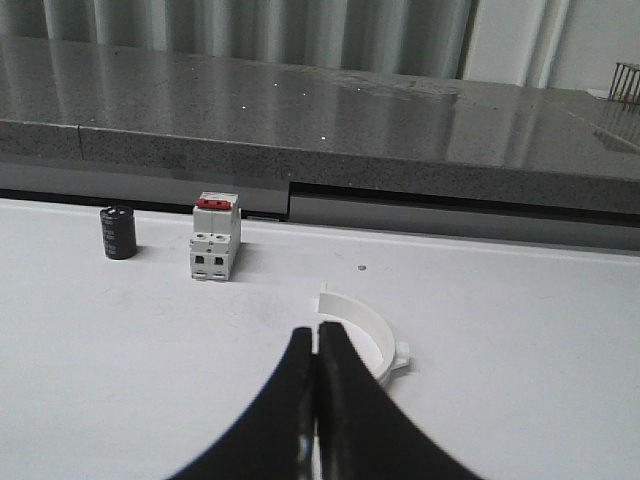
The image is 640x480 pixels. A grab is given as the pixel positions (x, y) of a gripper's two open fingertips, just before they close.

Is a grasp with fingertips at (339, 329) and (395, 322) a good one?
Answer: Yes

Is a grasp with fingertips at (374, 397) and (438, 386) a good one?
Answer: No

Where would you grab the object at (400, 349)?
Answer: [[355, 336], [396, 330]]

